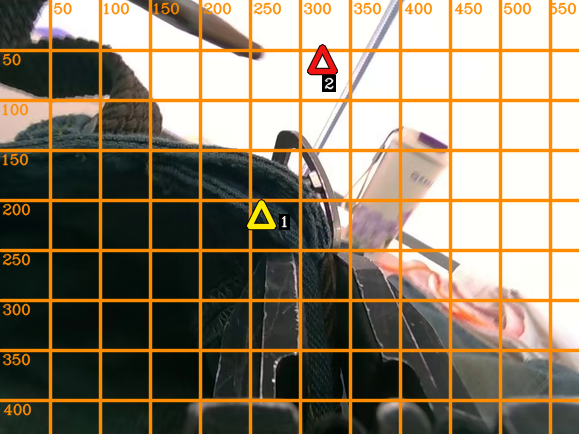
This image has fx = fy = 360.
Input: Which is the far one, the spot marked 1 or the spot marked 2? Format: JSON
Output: {"value": "spot marked 2"}
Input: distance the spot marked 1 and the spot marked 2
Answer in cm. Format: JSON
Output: {"value_cm": 80.7}
